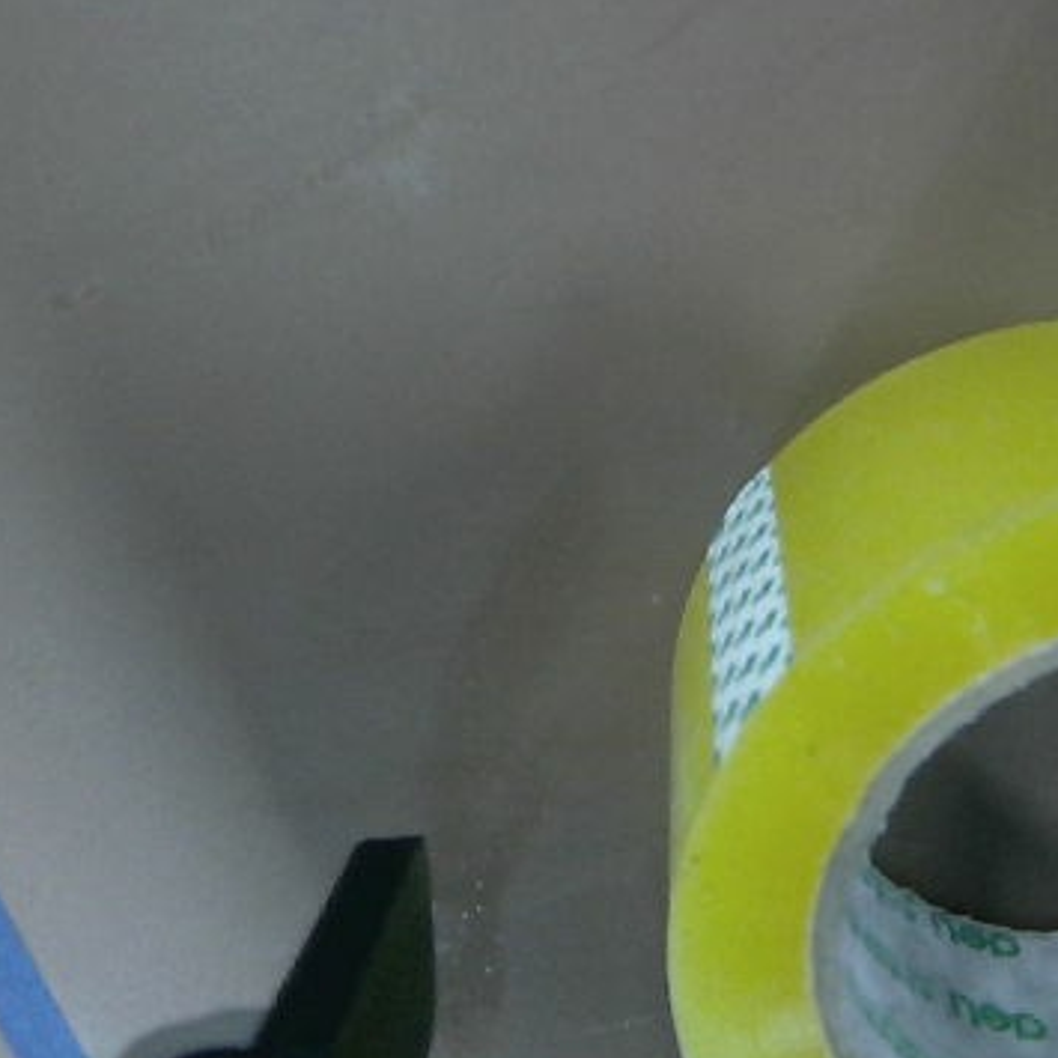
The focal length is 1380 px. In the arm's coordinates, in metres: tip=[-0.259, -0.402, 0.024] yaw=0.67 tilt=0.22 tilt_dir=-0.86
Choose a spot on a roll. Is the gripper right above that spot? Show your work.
Roll: pixel (1035, 502)
Where the gripper would land: (815, 874)
Error right in the image ≈ 0.018 m
Error up in the image ≈ 0.053 m
Image right, in the arm's axes = (cos(yaw), sin(yaw)) = (cos(0.67), sin(0.67)) = (0.784, 0.621)
Image up, in the arm's axes = (-sin(yaw), cos(yaw)) = (-0.621, 0.784)
Move = error right * image right + error up * image up = 0.018 * (0.784, 0.621) + 0.053 * (-0.621, 0.784) = (-0.019, 0.053) m
New position = tip + move = (-0.259, -0.402) + (-0.019, 0.053) = (-0.278, -0.349) m
Length of the move = sqrt((-0.019)^2 + 0.053^2) = 0.056 m
Lined up (within 0.02 m)? 0.056 >= 0.02, so no
